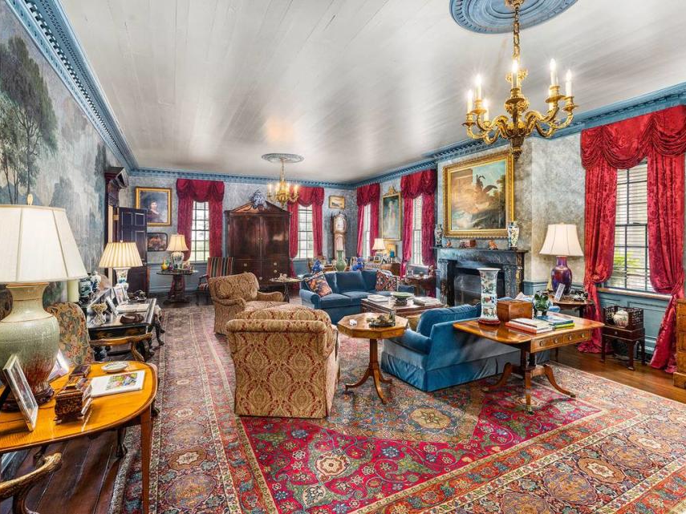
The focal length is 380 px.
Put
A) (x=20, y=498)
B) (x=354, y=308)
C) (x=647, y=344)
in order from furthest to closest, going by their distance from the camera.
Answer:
(x=354, y=308)
(x=647, y=344)
(x=20, y=498)

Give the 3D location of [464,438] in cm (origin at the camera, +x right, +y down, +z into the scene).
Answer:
(91, 135, 280)

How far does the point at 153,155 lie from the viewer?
310 inches

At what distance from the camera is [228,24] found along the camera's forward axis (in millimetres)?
3005

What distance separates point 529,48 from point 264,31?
2.33m

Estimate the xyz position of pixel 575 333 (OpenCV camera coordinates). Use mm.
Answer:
(2130, 705, 3431)

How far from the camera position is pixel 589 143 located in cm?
526

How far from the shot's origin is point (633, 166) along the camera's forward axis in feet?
15.9

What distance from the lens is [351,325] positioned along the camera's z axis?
3492 millimetres

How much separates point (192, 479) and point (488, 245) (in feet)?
18.8

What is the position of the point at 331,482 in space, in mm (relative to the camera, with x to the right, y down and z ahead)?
(-69, 1391, 2317)

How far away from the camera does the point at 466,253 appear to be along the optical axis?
22.8ft

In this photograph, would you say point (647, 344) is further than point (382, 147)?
No

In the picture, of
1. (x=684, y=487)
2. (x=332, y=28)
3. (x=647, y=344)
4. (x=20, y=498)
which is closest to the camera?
(x=20, y=498)

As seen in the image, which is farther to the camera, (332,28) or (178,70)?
(178,70)

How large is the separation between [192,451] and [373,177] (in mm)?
8951

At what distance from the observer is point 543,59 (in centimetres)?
356

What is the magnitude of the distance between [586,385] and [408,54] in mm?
3723

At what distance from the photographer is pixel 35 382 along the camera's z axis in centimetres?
176

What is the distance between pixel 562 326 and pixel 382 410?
1.82m

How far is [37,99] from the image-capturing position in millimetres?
2941

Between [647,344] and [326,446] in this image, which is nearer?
[326,446]

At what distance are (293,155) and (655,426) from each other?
6855 mm
